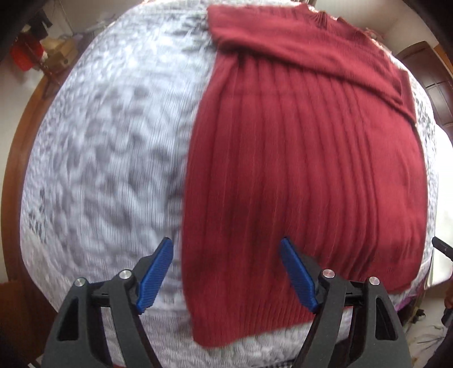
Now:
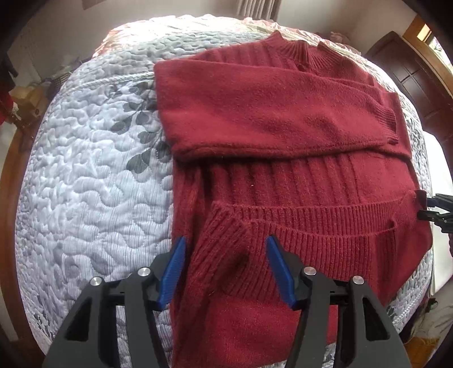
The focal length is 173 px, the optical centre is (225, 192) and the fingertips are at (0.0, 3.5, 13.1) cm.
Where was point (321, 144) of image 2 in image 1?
[328, 67]
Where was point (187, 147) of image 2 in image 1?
[230, 39]
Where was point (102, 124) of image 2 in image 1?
[163, 32]
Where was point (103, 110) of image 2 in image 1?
[164, 26]
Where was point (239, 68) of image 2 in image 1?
[271, 17]
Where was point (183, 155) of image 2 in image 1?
[226, 43]
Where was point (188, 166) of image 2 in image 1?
[229, 51]
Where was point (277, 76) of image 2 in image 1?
[299, 26]
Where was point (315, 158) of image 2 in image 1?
[323, 75]
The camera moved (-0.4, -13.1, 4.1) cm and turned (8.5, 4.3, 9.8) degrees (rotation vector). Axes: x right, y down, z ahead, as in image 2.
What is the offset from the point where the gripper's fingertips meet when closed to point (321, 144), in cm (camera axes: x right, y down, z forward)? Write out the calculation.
Match in image 1: (328, 67)
Lens distortion: too large to triangulate
Depth by eye ≈ 17.9 cm
Right of the camera ≈ 11.5 cm
Down from the camera ≈ -5.8 cm
From the fingertips = (right, down, depth) − fingertips = (11.5, -5.8, 17.9) − (0.0, 3.5, 13.1) = (11.5, -9.3, 4.8) cm
Between the fingers? no
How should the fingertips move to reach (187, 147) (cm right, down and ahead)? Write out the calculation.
Match in image 1: (230, 39)
Lens distortion: too large to triangulate
Depth by eye ≈ 14.9 cm
Right of the camera ≈ -3.5 cm
Down from the camera ≈ -4.1 cm
From the fingertips = (right, down, depth) − fingertips = (-3.5, -4.1, 14.9) − (0.0, 3.5, 13.1) = (-3.5, -7.6, 1.8) cm
Between the fingers? no
